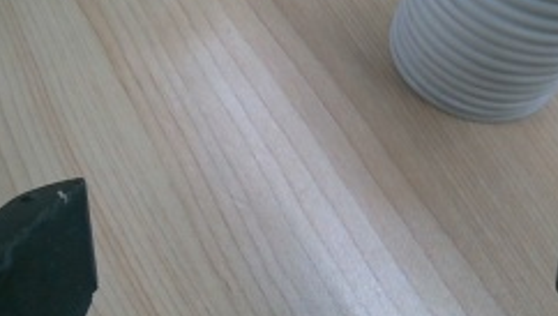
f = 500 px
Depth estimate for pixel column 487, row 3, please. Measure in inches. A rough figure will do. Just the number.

6

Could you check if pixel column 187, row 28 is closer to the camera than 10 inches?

Yes

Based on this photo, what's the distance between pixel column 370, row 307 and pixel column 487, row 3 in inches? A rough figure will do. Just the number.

4

